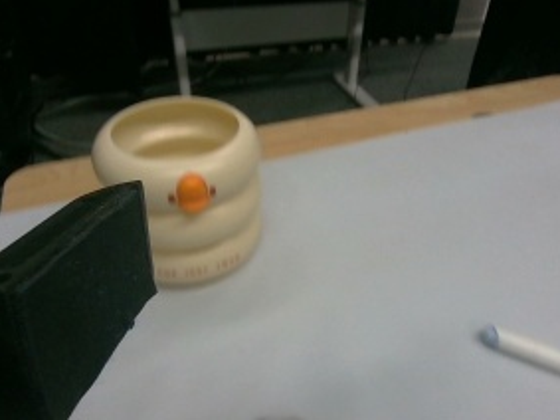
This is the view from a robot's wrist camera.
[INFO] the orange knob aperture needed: 1.9 cm
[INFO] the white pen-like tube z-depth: 26.5 cm
